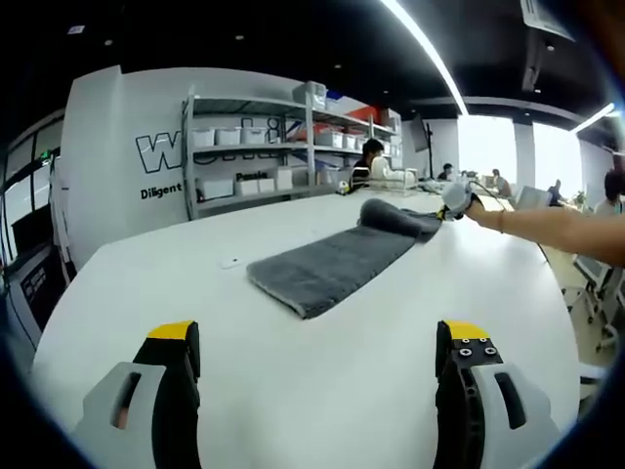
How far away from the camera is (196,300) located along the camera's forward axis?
258 mm

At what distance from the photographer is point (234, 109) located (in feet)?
6.997

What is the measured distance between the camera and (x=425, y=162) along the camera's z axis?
4902mm

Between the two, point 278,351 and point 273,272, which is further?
point 273,272

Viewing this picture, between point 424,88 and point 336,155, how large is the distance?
2.745 metres

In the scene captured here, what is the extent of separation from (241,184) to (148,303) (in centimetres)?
221.2

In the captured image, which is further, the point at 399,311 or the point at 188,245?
the point at 188,245

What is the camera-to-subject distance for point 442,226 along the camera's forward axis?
21.88 inches

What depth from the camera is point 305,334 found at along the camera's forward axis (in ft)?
0.663

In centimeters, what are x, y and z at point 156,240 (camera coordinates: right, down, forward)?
(-55.0, 2.2, 55.9)

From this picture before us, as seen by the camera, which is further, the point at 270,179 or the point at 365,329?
the point at 270,179

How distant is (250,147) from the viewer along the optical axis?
205.3cm

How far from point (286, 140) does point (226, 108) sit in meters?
1.123

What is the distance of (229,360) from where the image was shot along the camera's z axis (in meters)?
0.162

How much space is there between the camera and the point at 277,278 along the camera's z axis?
303 millimetres

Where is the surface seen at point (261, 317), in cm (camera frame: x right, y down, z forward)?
(-6.7, 10.0, 23.1)

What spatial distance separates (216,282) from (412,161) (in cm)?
605.2

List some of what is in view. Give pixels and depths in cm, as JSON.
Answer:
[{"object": "white bench", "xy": [293, 381], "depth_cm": 14.3}]
